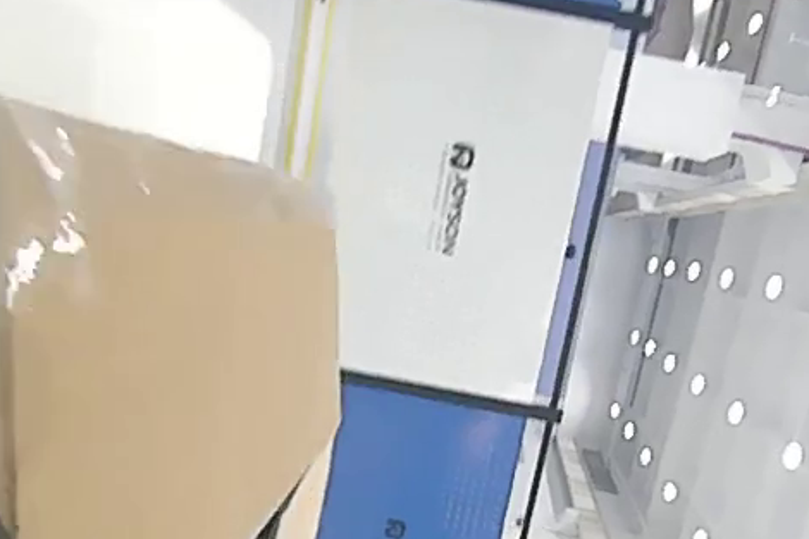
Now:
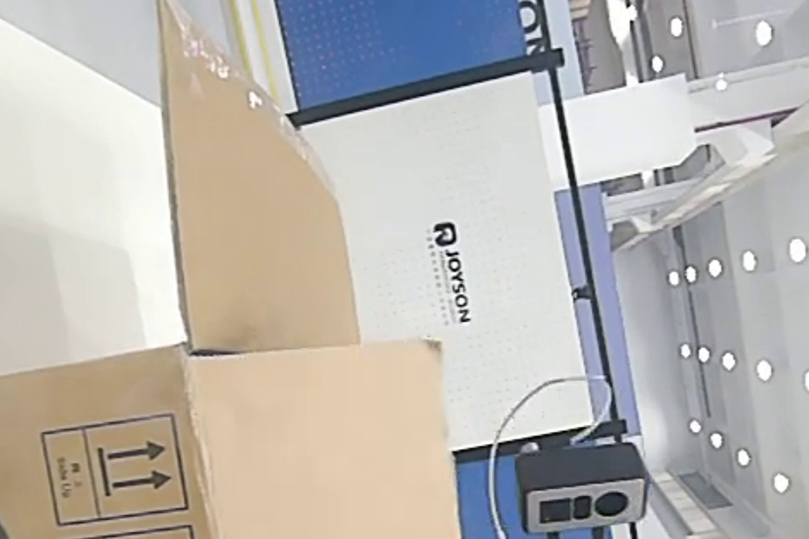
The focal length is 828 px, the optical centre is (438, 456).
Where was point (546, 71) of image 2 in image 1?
[628, 32]
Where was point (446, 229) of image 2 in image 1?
[465, 153]
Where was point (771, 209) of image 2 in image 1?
[767, 238]
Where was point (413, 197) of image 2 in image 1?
[447, 105]
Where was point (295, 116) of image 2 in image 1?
out of view
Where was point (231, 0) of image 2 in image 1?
out of view
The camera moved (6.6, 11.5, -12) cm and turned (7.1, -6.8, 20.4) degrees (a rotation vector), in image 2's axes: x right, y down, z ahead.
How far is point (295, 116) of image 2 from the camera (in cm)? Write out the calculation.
Same point in image 1: out of view, so can't triangulate
Estimated depth ≈ 311.6 cm
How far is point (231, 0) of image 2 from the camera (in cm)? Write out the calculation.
Same point in image 1: out of view, so can't triangulate
Estimated depth ≈ 305.1 cm
